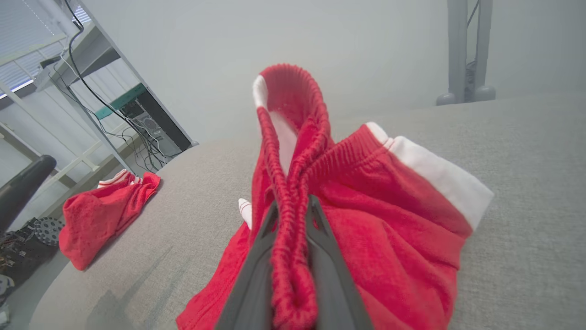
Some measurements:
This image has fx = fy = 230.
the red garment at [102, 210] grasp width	83 millimetres.
